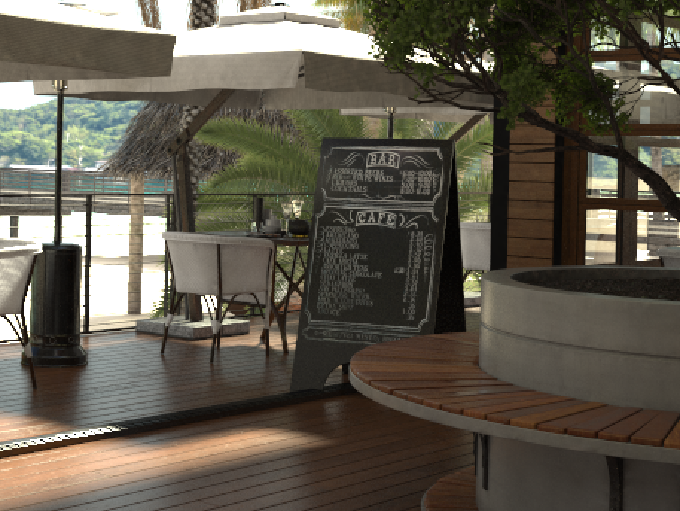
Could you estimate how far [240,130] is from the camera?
15704 millimetres

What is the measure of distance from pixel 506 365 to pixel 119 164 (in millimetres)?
22131

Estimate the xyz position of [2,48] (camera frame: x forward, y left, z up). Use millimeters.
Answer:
(5645, 1482, 906)

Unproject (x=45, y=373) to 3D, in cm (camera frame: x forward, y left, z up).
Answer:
(753, 169, -68)

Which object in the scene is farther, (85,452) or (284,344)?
(284,344)

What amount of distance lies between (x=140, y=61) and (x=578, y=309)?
2854 millimetres

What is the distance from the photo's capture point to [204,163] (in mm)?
24513

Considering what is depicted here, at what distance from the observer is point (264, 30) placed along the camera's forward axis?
828 cm

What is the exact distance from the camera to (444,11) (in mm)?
3922

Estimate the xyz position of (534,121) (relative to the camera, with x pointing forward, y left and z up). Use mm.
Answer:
(4759, -687, 478)

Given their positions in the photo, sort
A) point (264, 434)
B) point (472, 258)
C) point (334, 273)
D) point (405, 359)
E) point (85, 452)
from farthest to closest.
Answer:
point (472, 258), point (334, 273), point (264, 434), point (85, 452), point (405, 359)

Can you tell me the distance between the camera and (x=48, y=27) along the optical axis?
5.84 metres

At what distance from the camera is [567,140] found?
8.34 m

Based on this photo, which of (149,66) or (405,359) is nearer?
(405,359)

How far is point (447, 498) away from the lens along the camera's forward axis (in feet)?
16.6

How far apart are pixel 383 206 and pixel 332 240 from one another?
1.11 ft

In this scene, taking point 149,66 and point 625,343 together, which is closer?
point 625,343

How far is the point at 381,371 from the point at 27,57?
7.43ft

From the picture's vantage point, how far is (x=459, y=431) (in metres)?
6.39

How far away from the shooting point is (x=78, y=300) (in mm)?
7856

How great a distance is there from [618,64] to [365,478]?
380cm

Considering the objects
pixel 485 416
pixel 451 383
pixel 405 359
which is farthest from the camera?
pixel 405 359

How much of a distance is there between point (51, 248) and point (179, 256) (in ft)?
2.90
